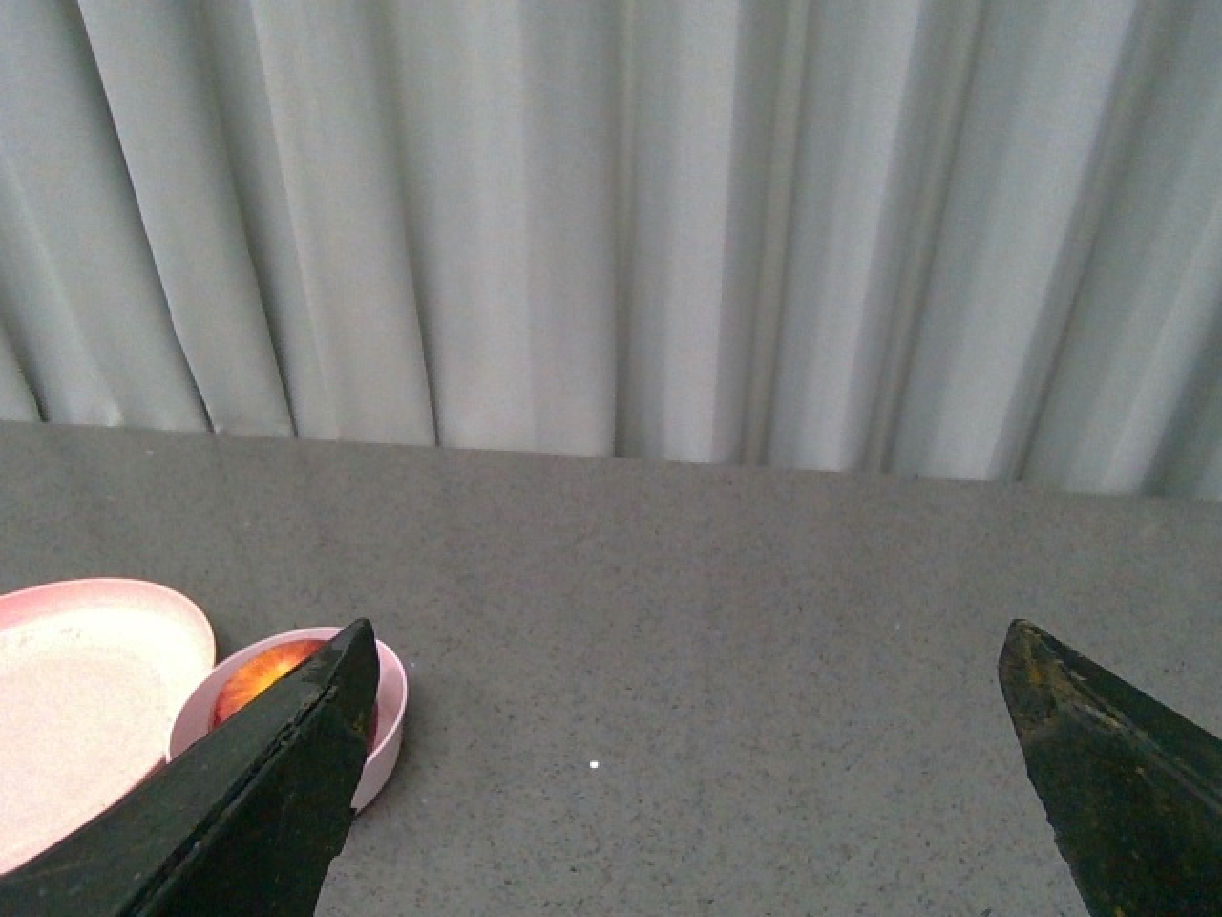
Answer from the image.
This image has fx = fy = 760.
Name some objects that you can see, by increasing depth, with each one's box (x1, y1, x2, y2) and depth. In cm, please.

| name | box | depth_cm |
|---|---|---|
| pink oval plate | [0, 579, 216, 873] | 48.3 |
| gray curtain | [0, 0, 1222, 499] | 64.4 |

